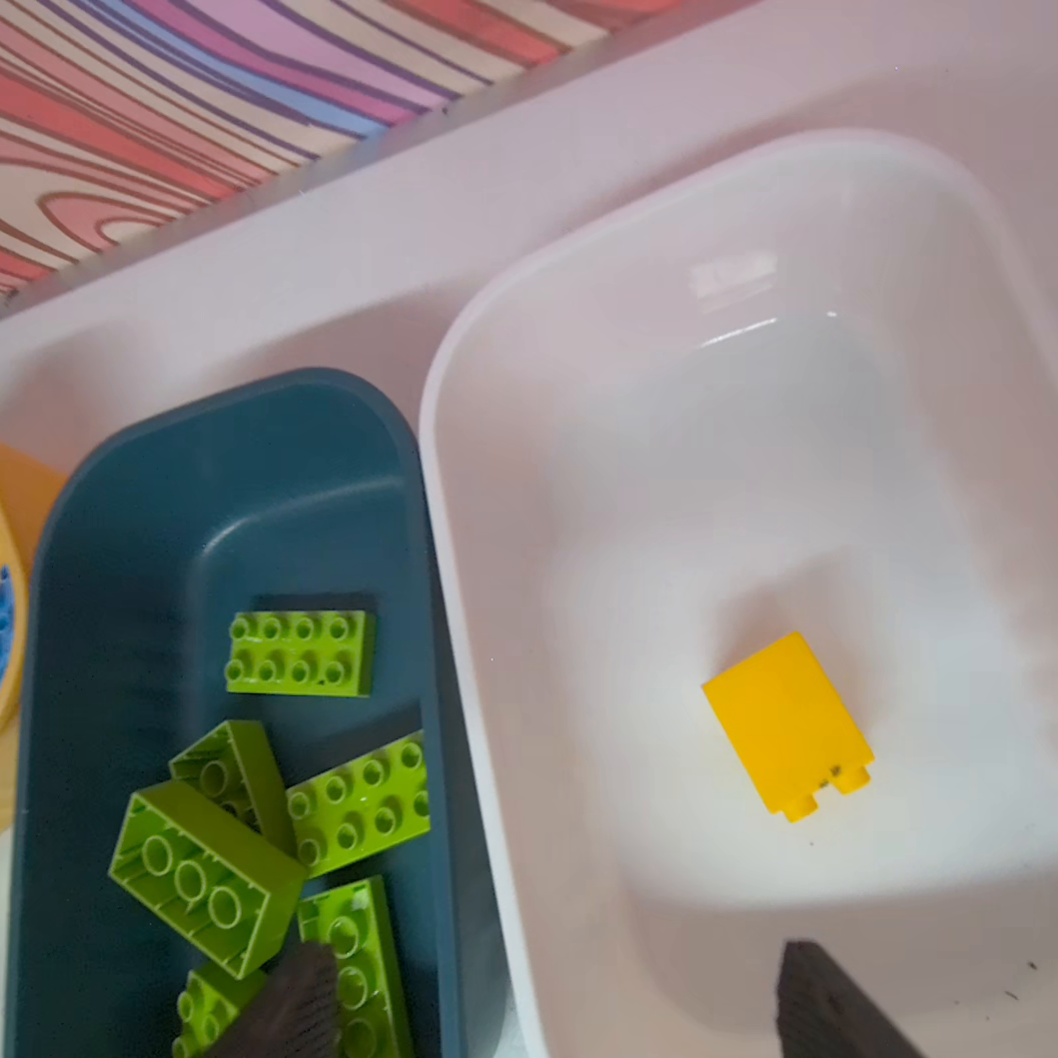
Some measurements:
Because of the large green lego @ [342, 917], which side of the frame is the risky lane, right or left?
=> left
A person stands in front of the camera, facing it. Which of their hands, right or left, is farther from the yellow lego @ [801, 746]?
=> right
